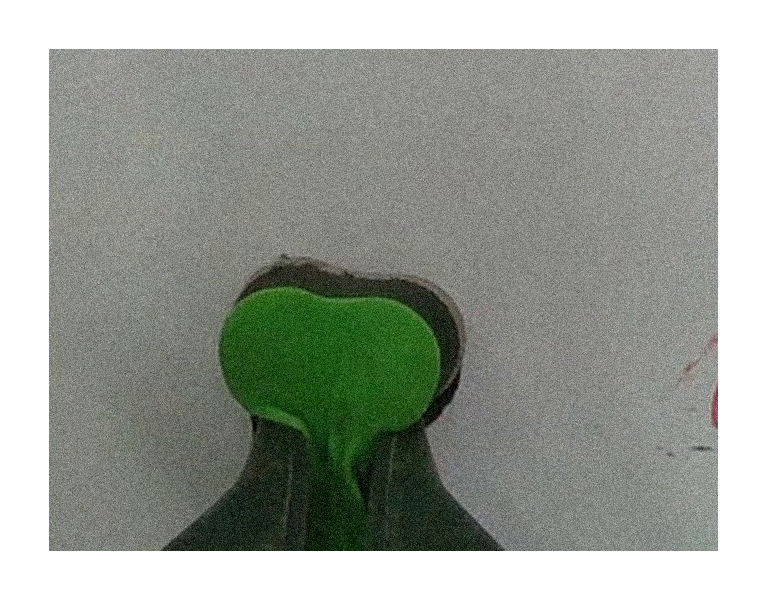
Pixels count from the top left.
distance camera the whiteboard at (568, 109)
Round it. Roughly 5 inches
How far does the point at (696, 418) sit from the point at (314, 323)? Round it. Roughly 3 inches
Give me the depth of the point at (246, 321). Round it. Roughly 5 inches
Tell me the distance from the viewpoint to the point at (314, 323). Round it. Roughly 5 inches
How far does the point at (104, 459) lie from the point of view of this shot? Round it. Roughly 6 inches
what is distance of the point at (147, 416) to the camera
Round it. Roughly 6 inches
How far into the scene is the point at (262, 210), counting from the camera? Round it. Roughly 6 inches
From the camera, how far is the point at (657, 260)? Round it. Roughly 6 inches
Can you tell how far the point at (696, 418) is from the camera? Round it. Roughly 6 inches
